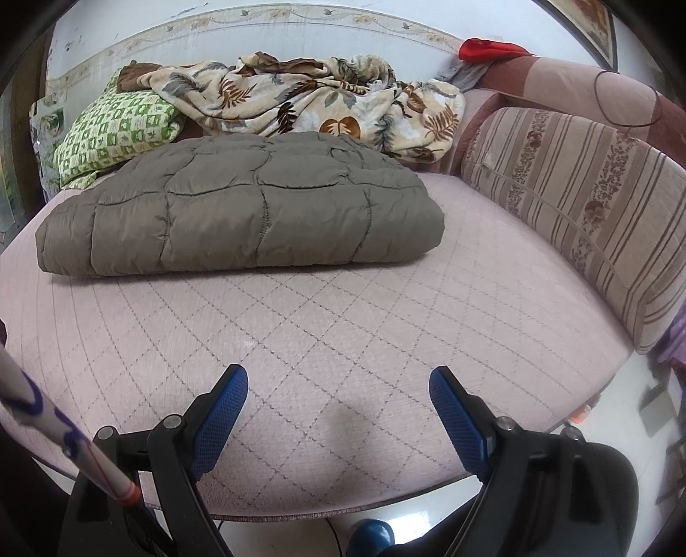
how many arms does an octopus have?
an octopus has eight arms.
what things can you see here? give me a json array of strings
["pink quilted bed cover", "grey-brown quilted item", "leaf-patterned blanket", "green and white patterned pillow", "striped floral cushion", "red cloth", "gripper fingers with blue pads"]
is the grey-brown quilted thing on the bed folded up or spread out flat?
folded up
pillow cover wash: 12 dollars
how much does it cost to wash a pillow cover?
12 dollars
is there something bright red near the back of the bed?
yes, there is
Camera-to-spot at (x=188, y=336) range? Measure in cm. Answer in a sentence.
The estimated depth of the spot at (x=188, y=336) from the camera is 19.4 centimeters.
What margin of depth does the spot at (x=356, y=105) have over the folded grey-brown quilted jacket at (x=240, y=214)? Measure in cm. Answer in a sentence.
From the camera, the spot at (x=356, y=105) is more distant than the folded grey-brown quilted jacket at (x=240, y=214) by 37.1 centimeters.
